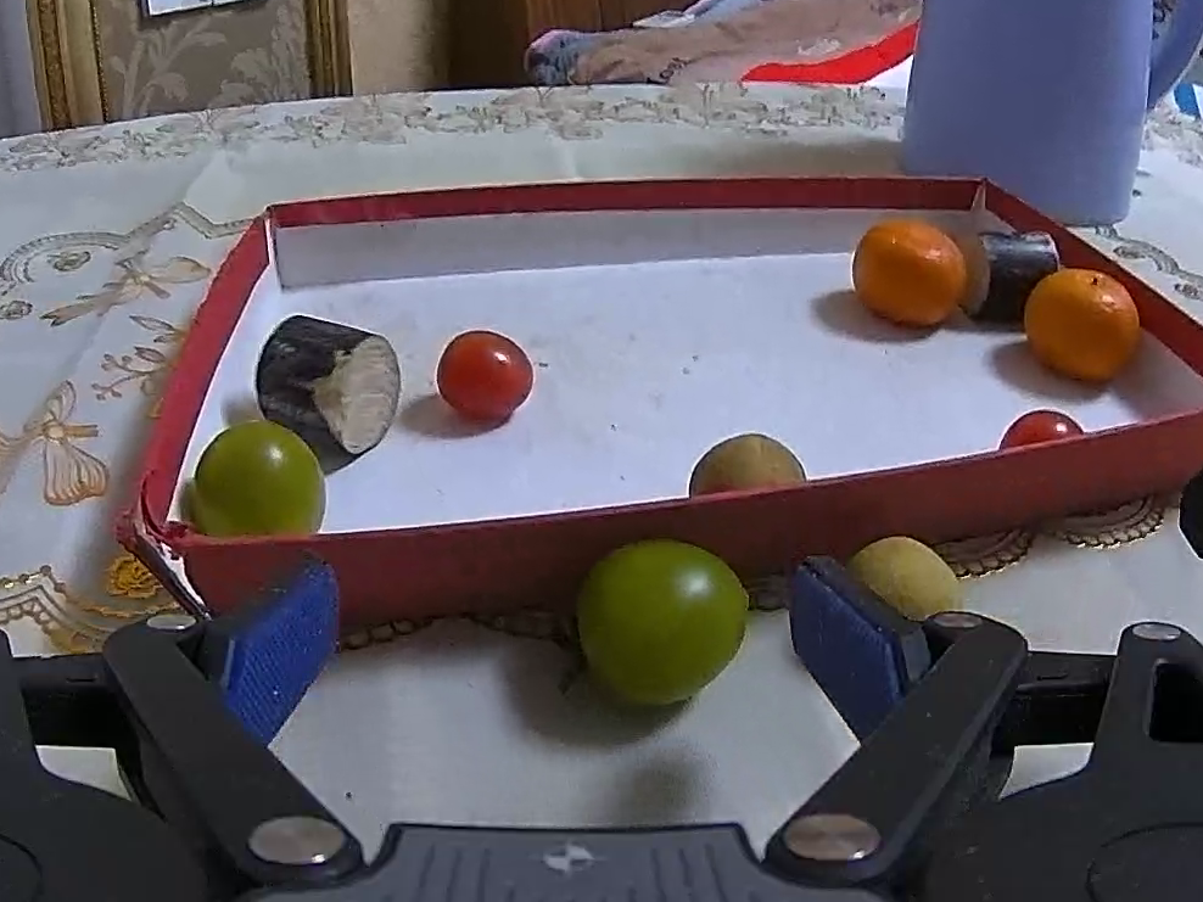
Q: Tap the red tomato @ (484, 370) on its side farthest from the blue kettle. Does it scoot left or right as the camera sees it? Return JSON.
A: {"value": "right"}
Q: Reading the photo left to right like a line of English text, do you come to the blue kettle after or before the photo's centre? Return JSON.
A: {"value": "after"}
Q: Which of the blue kettle or the green fruit @ (659, 611) would a ball rolled straight from the camera at constant speed hit first, if aimed at each in turn? Return JSON.
A: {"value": "the green fruit"}
Q: With two side-by-side cameras at this spot, which would have the smaller pixel offset between views: the red tomato @ (484, 370) or the green fruit @ (659, 611)? Return JSON.
A: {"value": "the red tomato"}
Q: Suppose someone stood far beyond both objects, looking straight back toward the camera. Which would be nearer to them, the blue kettle or the red tomato @ (484, 370)? Return JSON.
A: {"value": "the blue kettle"}
